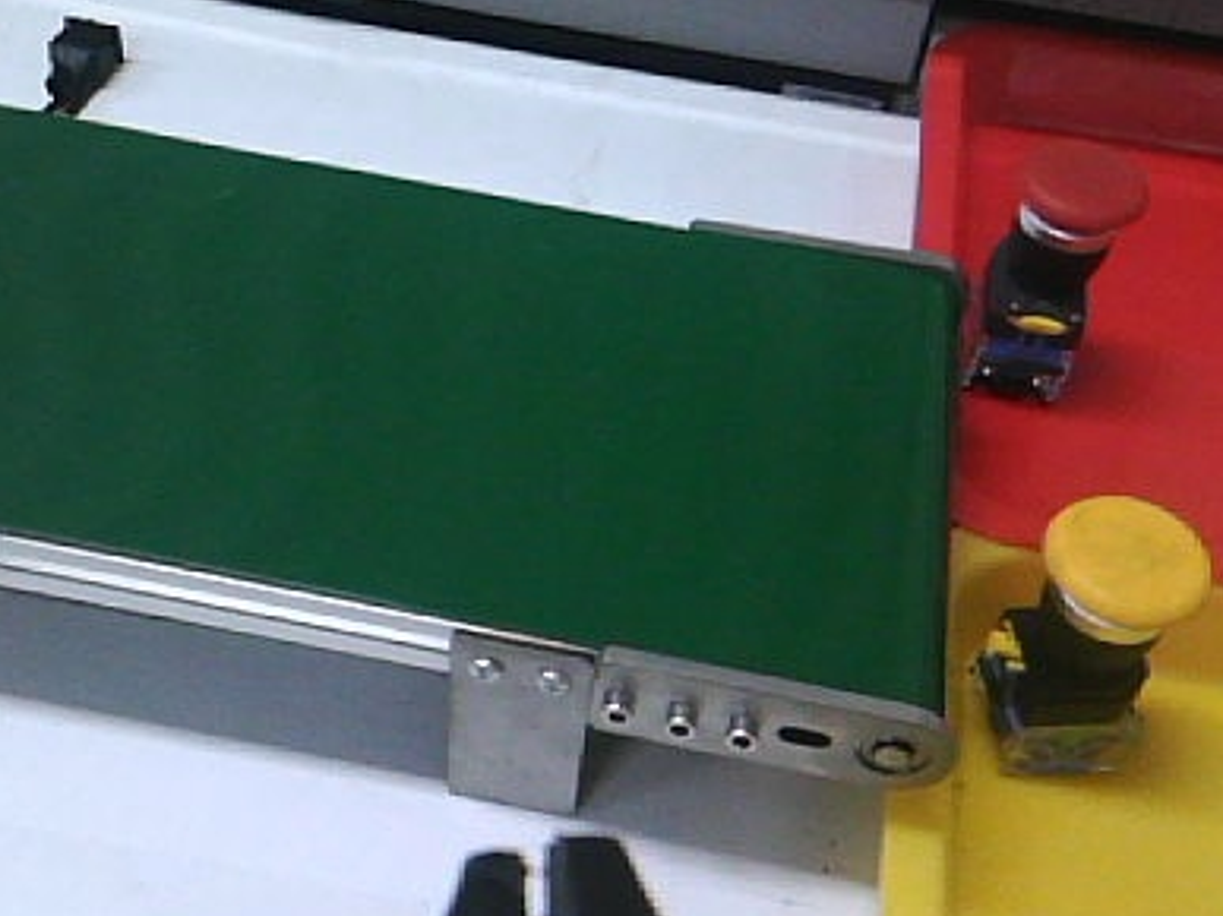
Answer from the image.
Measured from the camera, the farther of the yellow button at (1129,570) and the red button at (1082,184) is the red button.
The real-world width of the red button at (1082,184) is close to 3.4 cm.
